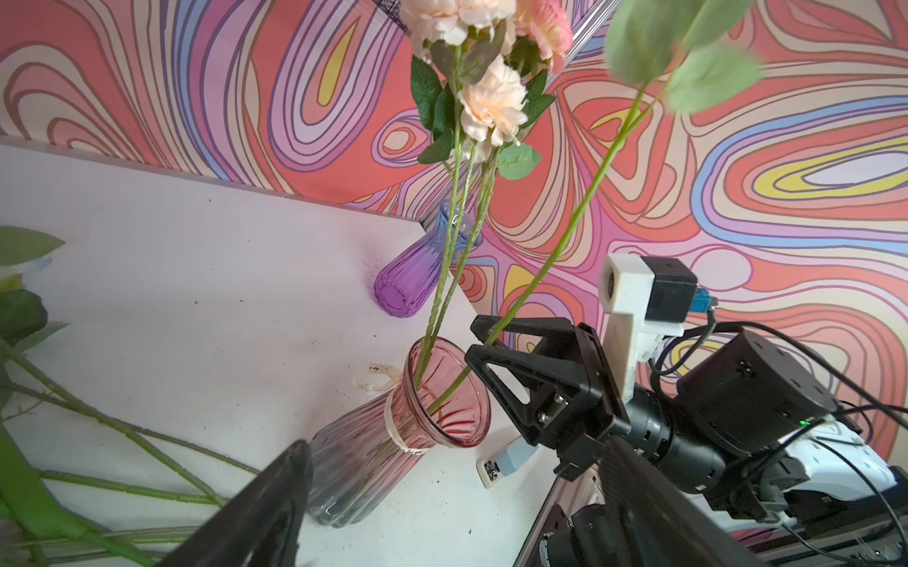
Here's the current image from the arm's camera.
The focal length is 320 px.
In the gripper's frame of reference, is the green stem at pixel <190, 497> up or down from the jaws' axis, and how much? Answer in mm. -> down by 205
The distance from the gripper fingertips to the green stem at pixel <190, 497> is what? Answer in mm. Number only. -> 334
